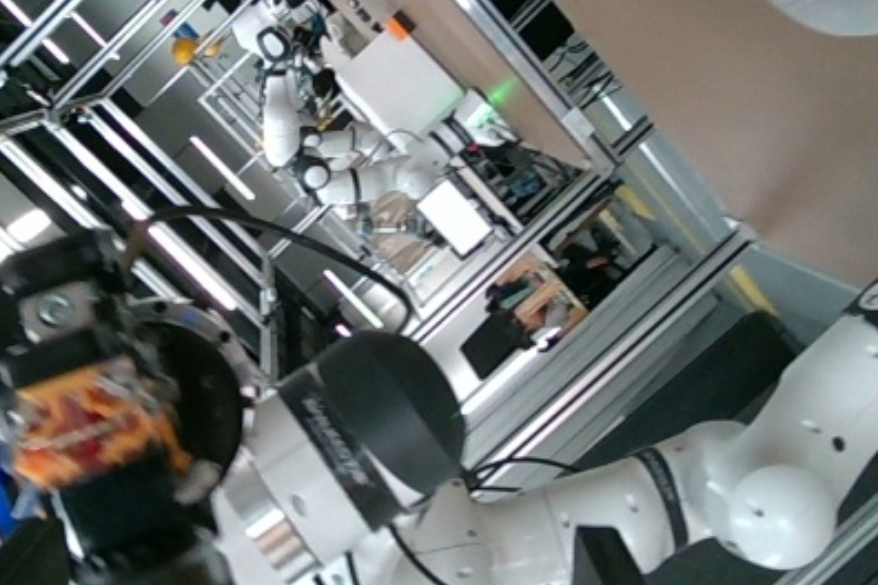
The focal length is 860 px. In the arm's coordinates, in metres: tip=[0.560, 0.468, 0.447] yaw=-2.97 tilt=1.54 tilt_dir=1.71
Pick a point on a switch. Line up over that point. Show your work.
Switch: pixel (89, 433)
Going straight down, the gripper lands: above the picture
Offset right in the picture: about -0.049 m
Offset up in the picture: about -0.144 m
Picture right, in the arm's axes = (cos(yaw), sin(yaw)) = (cos(-2.97), sin(-2.97)) = (-0.985, -0.171)
Picture up, in the arm's axes = (-sin(yaw), cos(yaw)) = (0.171, -0.985)
Move = offset right * picture right + offset up * picture up = -0.049 * (-0.985, -0.171) + (-0.144) * (0.171, -0.985) = (0.024, 0.150) m
Target = tip + move = (0.560, 0.468) + (0.024, 0.150) = (0.584, 0.618) m
Length of the move = sqrt(0.024^2 + 0.150^2) = 0.152 m
Lined up before moving (within 0.02 m)? 0.152 >= 0.02, so no
